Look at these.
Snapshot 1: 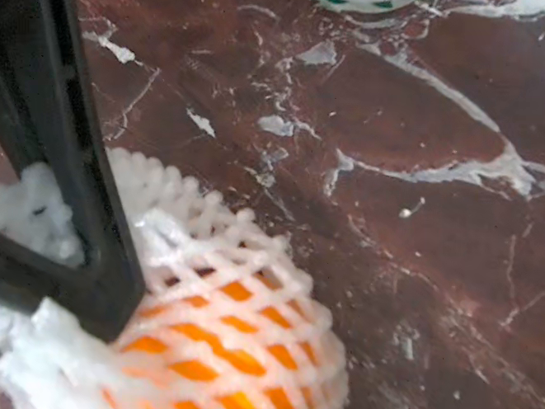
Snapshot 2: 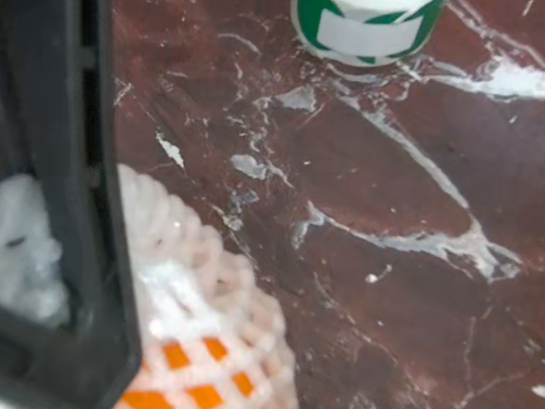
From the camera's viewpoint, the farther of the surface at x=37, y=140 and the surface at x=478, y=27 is the surface at x=478, y=27.
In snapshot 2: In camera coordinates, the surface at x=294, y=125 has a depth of 20.1 centimetres.
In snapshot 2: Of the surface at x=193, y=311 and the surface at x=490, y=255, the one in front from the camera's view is the surface at x=193, y=311.
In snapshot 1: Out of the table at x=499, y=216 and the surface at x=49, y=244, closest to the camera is the surface at x=49, y=244.
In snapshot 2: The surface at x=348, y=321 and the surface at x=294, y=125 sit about 6.6 centimetres from each other.
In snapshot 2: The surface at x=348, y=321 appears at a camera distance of 17.4 centimetres.
